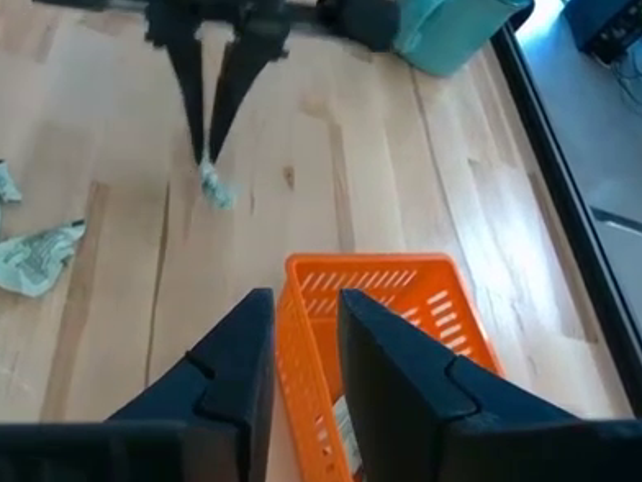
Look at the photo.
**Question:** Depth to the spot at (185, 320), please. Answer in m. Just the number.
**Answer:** 0.279

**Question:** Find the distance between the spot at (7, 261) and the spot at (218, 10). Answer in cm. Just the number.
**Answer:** 16.3

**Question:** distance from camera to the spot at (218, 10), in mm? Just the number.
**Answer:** 267

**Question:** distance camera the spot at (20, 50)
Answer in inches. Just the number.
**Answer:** 12.4

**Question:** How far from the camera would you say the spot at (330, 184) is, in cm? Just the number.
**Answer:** 38.9

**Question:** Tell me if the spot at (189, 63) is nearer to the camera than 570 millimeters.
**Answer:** Yes.

